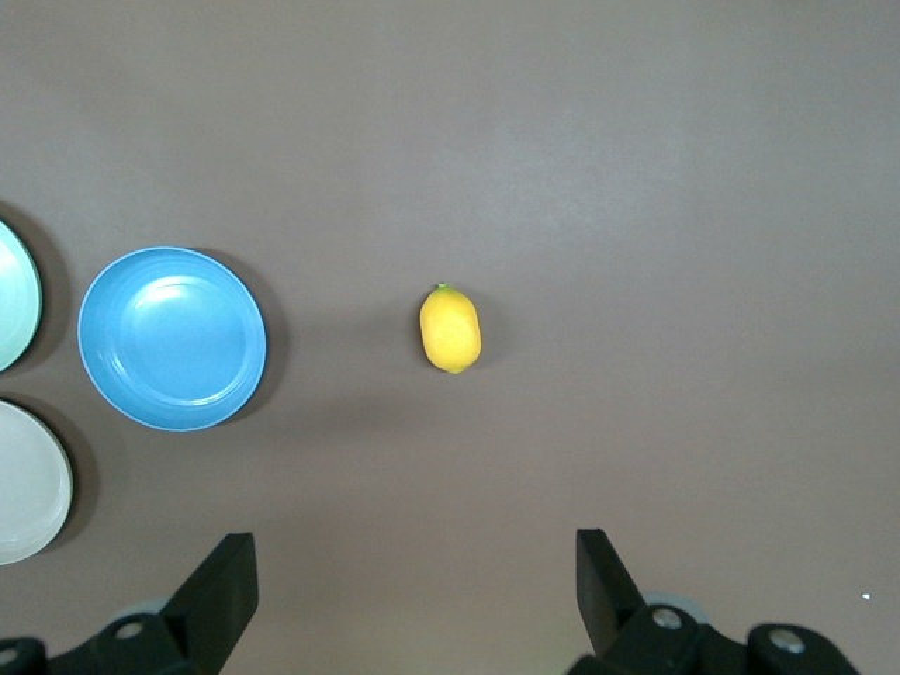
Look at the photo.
Q1. Jaw opening for the lemon?
A1. approximately 2.4 in

Q2. How long is the lemon, measured along its longest visible side?
A2. approximately 3.5 in

Q3. what's the real distance the blue plate @ [170, 338] to the lemon @ [450, 328]
A3. approximately 12.2 in

